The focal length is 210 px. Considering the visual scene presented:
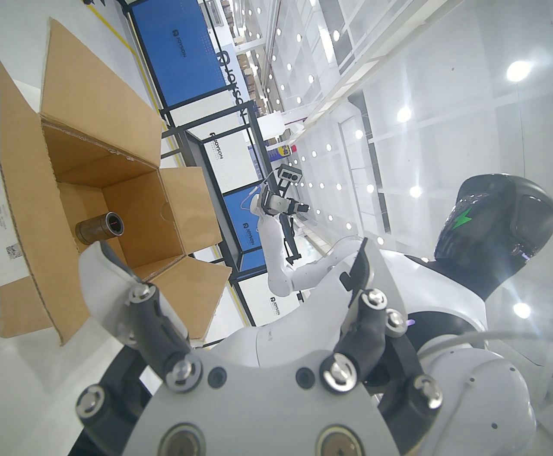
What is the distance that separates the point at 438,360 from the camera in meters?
0.284

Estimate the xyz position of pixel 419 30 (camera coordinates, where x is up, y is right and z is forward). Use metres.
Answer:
(3.255, 2.518, 2.992)

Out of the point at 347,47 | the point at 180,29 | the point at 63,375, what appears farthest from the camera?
the point at 347,47

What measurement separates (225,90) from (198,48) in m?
0.667

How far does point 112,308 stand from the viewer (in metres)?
0.073

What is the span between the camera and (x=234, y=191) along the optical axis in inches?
129.35

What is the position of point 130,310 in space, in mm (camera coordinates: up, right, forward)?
(-27, -46, 70)

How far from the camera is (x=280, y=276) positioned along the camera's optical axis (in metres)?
0.802

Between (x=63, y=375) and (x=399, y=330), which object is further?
(x=63, y=375)

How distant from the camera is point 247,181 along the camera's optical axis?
328.3cm

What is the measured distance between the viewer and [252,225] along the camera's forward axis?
341.2cm

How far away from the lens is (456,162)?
11.032 feet

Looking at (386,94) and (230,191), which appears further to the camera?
(386,94)

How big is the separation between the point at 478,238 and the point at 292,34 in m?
6.720

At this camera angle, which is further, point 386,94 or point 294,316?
point 386,94

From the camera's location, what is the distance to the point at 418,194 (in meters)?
4.217

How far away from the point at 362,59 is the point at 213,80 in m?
2.833

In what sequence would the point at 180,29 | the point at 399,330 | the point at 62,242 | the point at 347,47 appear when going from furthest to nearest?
the point at 347,47 > the point at 180,29 > the point at 62,242 > the point at 399,330

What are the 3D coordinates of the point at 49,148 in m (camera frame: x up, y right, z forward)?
(0.118, -0.307, 0.272)

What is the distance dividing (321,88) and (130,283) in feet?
20.681

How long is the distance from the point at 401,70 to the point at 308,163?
3517 mm

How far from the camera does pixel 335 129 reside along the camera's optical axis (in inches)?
215.36

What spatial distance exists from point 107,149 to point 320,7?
5983 millimetres
